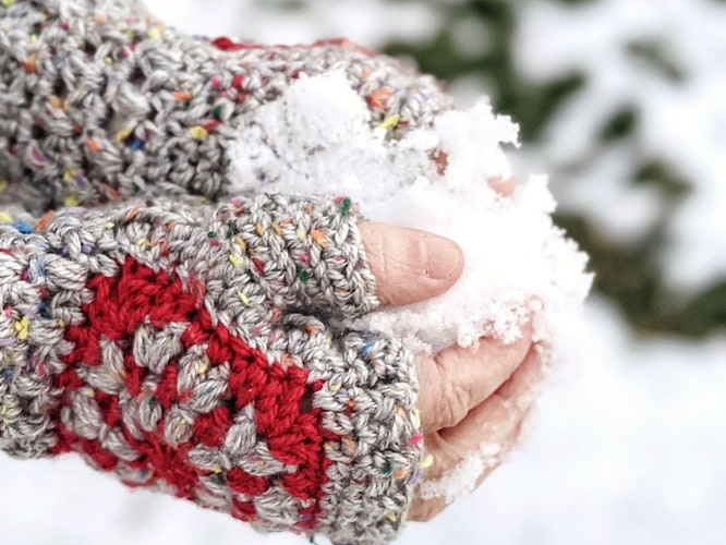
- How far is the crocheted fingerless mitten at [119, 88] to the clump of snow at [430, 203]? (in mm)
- roughly 108 millimeters
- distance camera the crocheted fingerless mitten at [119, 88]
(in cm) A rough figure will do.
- 51 centimeters.
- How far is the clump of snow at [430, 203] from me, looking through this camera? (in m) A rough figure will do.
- 0.50 meters or so.
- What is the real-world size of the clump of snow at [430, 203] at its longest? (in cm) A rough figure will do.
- 12 centimeters.
